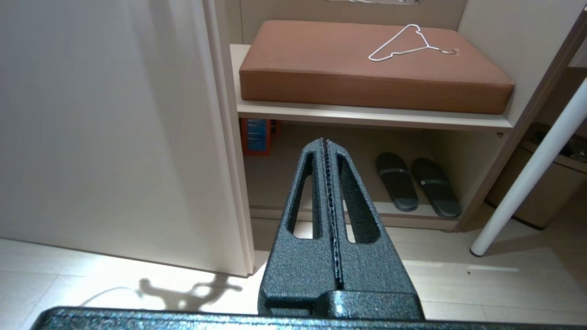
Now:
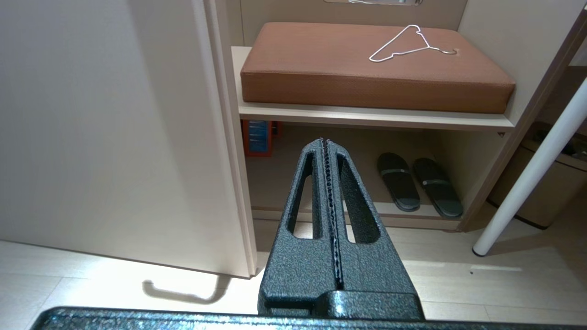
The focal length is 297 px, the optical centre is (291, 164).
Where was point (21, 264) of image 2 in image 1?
[17, 261]
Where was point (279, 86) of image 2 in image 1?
[278, 84]
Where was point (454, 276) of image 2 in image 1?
[451, 276]
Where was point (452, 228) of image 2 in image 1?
[450, 228]
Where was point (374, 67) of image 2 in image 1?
[374, 66]
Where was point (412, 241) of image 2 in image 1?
[411, 241]
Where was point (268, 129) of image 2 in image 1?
[267, 127]
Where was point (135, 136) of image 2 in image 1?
[133, 134]
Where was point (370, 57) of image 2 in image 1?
[370, 57]
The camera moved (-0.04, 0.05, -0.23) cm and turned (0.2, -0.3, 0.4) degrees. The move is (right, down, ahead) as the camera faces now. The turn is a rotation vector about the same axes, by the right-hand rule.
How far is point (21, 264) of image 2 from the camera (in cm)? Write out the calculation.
Same point in image 1: (17, 261)
Lens distortion: small
Corrected for the turn = (17, 261) rotated by (-0.2, 0.3, -0.4) degrees = (20, 264)
Shift in x = 20 - 21 = -1 px, too small to triangulate
Estimated depth ≈ 89.5 cm
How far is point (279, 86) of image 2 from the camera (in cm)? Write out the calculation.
Same point in image 1: (278, 84)
Lens distortion: small
Corrected for the turn = (278, 84) rotated by (-0.2, 0.3, -0.4) degrees = (279, 85)
Shift in y = 85 - 86 = -1 px, too small to triangulate
Estimated depth ≈ 75.2 cm
